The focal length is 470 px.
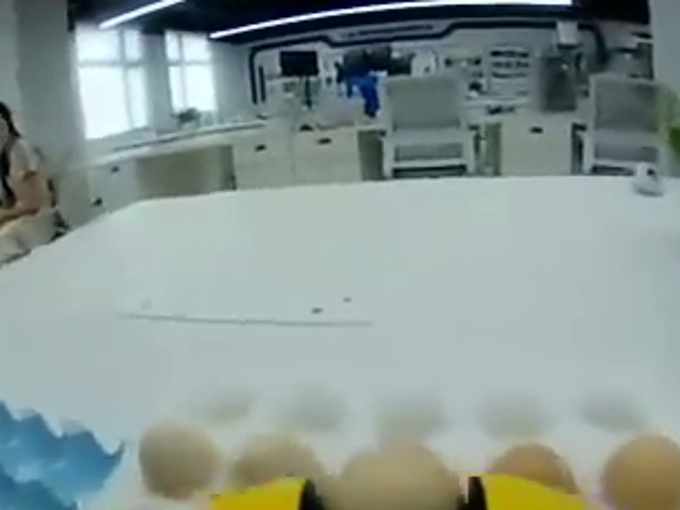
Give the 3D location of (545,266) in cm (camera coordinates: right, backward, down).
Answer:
(21.2, -45.3, 1.1)

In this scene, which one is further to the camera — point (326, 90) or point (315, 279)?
point (326, 90)

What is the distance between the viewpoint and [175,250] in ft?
2.20

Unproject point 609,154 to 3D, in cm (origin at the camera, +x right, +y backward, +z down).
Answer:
(142.5, -216.6, -54.8)

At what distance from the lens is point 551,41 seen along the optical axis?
17.133ft

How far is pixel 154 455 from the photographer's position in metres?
0.19

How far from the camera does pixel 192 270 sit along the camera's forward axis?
1.880ft

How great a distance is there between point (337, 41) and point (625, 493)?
252.16 inches

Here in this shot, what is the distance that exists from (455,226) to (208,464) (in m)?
0.50

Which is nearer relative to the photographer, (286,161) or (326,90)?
(286,161)

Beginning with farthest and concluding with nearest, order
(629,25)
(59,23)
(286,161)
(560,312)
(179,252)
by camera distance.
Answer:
1. (629,25)
2. (59,23)
3. (286,161)
4. (179,252)
5. (560,312)

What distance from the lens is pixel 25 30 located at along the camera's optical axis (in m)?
3.19

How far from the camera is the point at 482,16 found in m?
5.33

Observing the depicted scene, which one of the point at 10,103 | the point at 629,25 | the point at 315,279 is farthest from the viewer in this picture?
the point at 629,25

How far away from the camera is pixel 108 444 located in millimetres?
234

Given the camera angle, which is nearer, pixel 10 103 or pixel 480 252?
pixel 480 252

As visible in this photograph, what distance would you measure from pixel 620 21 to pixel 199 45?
18.581 ft

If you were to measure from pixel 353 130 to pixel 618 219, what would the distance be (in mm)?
2064

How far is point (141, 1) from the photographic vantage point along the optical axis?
15.056 ft

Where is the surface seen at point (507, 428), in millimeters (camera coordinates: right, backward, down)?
(78, -202, 83)

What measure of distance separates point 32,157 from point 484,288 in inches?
88.56

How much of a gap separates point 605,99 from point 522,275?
228.7cm

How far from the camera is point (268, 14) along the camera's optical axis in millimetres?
5598
